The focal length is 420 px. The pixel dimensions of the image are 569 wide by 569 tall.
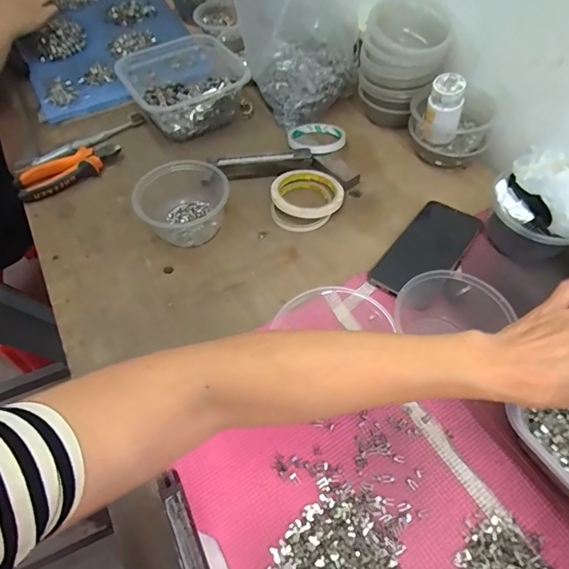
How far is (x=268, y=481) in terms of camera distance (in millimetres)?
380

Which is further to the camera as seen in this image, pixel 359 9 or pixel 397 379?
pixel 359 9

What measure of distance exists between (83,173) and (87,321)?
0.245 meters

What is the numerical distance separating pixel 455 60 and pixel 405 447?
510mm

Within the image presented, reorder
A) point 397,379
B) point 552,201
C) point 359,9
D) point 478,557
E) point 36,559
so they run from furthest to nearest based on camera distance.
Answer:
point 36,559 → point 359,9 → point 552,201 → point 478,557 → point 397,379

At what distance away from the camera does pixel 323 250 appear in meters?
0.535

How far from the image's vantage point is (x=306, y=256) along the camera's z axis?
0.532 metres

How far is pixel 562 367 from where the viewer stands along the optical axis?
0.299m

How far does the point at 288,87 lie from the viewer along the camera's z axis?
2.205ft

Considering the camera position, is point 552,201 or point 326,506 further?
point 552,201

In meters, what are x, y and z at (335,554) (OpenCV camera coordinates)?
(0.041, 0.216, 0.340)

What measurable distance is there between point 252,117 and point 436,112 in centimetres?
29.2

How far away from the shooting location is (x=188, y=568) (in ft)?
1.118

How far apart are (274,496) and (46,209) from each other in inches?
18.81

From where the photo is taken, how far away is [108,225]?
0.571 metres

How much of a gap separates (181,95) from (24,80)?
30.1 centimetres

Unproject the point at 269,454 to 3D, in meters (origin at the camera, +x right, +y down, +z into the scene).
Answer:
(-0.014, 0.157, 0.393)

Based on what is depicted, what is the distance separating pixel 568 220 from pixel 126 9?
885 millimetres

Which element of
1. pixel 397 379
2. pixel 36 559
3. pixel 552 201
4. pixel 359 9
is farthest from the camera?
pixel 36 559

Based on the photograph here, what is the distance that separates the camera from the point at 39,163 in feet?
2.005

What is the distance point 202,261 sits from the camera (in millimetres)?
532

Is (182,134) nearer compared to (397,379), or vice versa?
(397,379)

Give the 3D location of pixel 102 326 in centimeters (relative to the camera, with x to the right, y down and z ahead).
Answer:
(-20.6, 4.7, 48.1)
